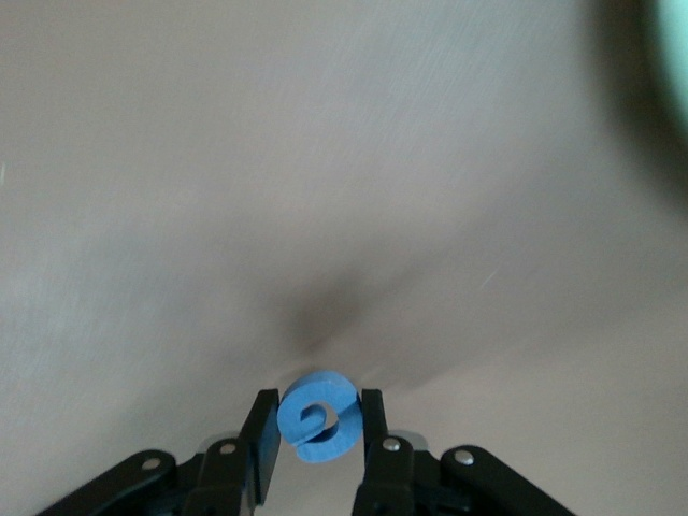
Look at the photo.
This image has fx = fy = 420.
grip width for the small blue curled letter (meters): 0.031
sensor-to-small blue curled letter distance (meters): 0.147
